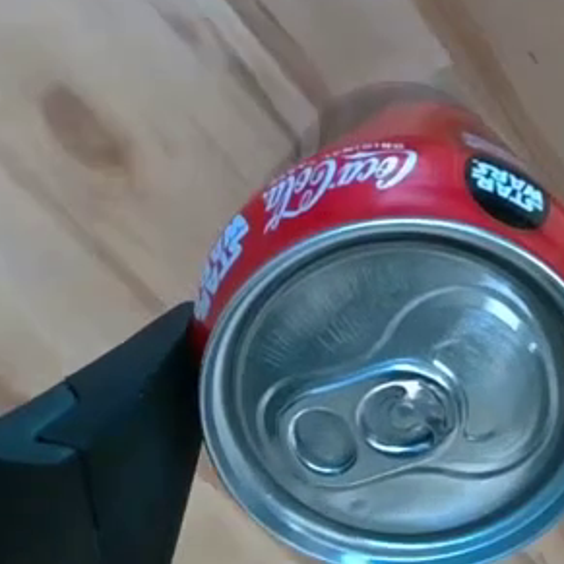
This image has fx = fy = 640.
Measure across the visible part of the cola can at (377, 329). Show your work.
Physical span: about 6.1 cm
Edge pixels: (251, 202), (563, 515)
Span in pixels = sqrt((563 - 251)^2 + (515 - 202)^2) = 442 px
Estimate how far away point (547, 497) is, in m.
0.09
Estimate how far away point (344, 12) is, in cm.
19.7
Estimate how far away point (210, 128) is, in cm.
21.2
